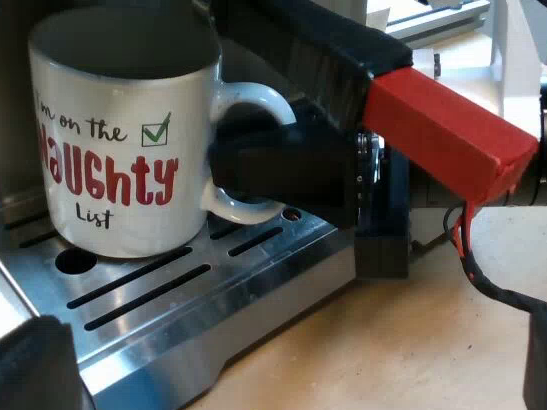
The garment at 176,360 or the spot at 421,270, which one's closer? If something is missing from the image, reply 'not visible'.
not visible
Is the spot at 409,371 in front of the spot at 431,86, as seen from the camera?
no
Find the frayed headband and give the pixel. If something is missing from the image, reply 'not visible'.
not visible
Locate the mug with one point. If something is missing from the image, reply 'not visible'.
122,138
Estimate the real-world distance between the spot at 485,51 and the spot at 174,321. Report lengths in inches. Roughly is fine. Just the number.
21
